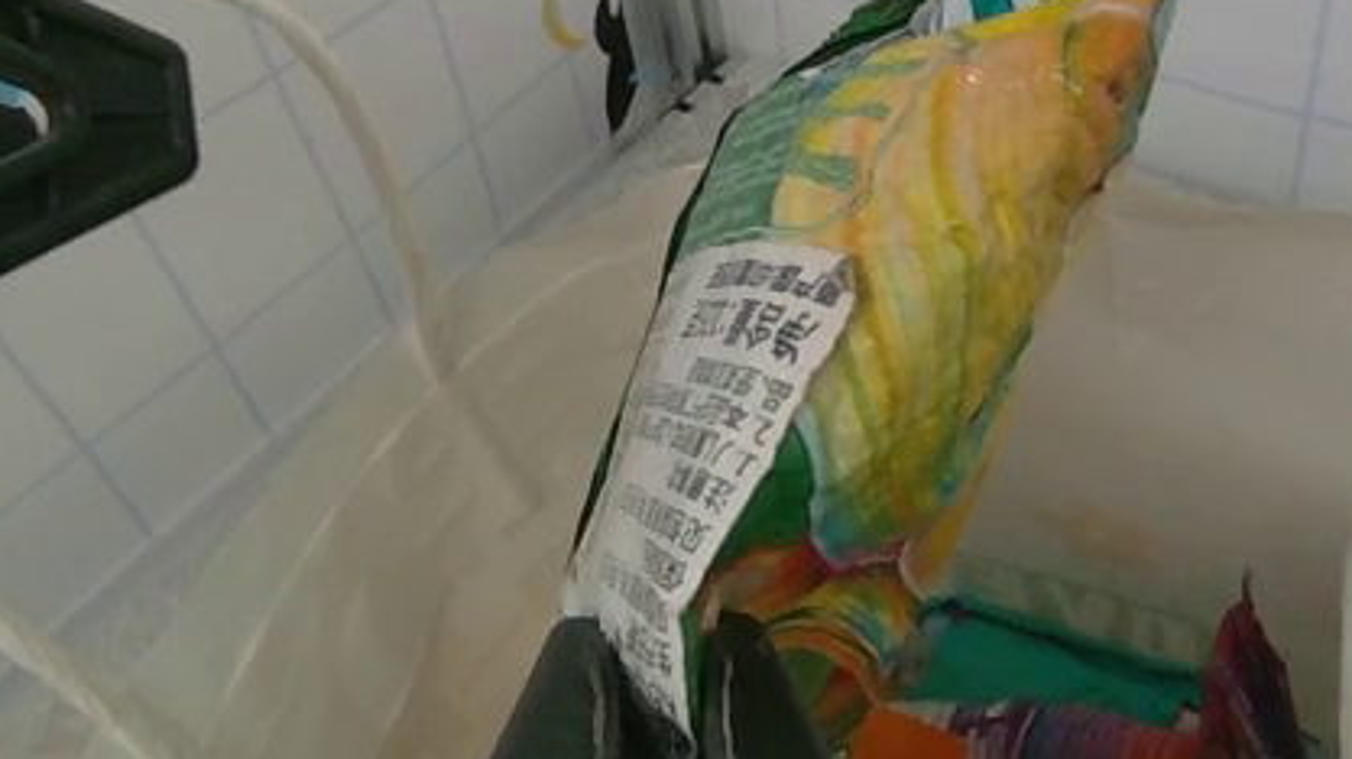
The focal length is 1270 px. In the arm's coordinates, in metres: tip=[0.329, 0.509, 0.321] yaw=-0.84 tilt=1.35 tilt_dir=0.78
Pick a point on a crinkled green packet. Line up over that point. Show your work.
Crinkled green packet: pixel (880, 254)
Where the gripper would land: (658, 686)
Offset right in the picture ~ 0.021 m
Offset up in the picture ~ 0.011 m
Picture right, in the arm's axes = (cos(yaw), sin(yaw)) = (cos(-0.84), sin(-0.84)) = (0.667, -0.745)
Picture up, in the arm's axes = (-sin(yaw), cos(yaw)) = (0.745, 0.667)
Move = offset right * picture right + offset up * picture up = 0.021 * (0.667, -0.745) + 0.011 * (0.745, 0.667) = (0.022, -0.008) m
New position = tip + move = (0.329, 0.509) + (0.022, -0.008) = (0.351, 0.501) m
Distance to move = sqrt(0.022**2 + (-0.008)**2) = 0.023 m
Lined up before moving (within 0.02 m)? 0.023 >= 0.02, so no
